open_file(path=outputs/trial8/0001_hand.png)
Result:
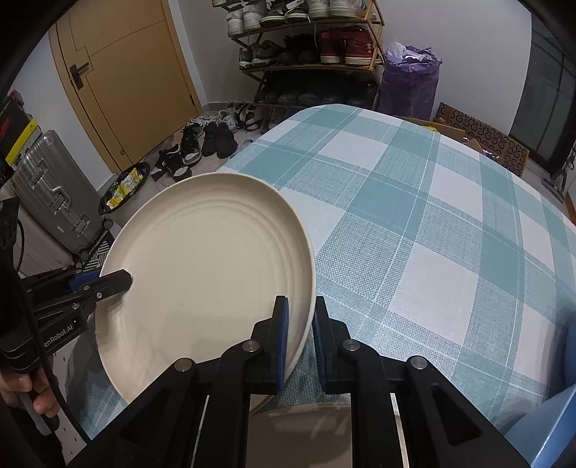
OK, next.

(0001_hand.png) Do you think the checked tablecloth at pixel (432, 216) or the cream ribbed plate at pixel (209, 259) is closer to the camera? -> The cream ribbed plate.
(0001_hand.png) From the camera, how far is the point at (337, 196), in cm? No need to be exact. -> 23 cm.
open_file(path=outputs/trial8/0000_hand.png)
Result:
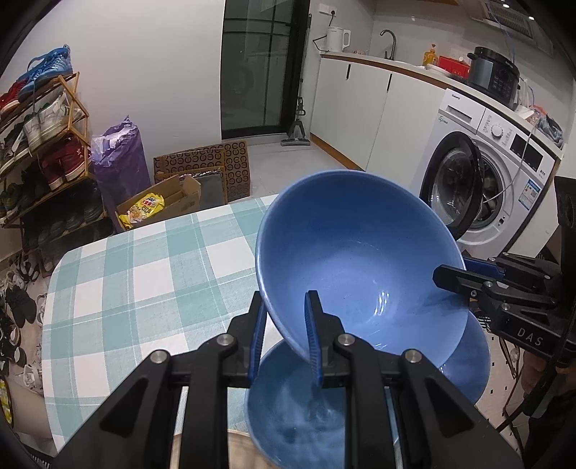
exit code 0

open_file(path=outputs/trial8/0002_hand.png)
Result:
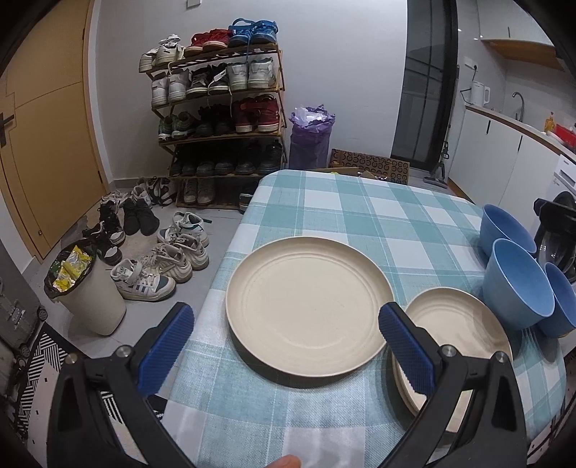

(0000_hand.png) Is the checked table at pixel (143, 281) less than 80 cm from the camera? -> Yes.
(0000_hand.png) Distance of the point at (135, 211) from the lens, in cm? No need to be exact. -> 68 cm.
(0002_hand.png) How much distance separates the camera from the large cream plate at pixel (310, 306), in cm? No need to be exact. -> 26 cm.
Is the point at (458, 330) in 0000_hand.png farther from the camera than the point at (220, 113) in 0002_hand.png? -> No.
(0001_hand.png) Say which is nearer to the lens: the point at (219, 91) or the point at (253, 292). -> The point at (253, 292).
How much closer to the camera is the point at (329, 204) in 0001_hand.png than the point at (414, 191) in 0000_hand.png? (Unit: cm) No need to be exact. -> 79 cm.
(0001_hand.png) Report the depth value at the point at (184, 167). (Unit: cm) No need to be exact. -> 100 cm.
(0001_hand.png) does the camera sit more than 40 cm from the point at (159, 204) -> No.
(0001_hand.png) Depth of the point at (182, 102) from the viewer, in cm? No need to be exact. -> 134 cm.
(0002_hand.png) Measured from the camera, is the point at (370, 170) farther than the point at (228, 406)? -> Yes.
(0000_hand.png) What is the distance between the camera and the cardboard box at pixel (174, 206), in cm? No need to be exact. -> 71 cm.
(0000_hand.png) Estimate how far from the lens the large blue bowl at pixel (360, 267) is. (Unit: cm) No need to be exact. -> 21 cm.
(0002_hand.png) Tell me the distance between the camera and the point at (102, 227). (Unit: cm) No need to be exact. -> 92 cm.
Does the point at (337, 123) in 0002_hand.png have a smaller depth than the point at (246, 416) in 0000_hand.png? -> No.
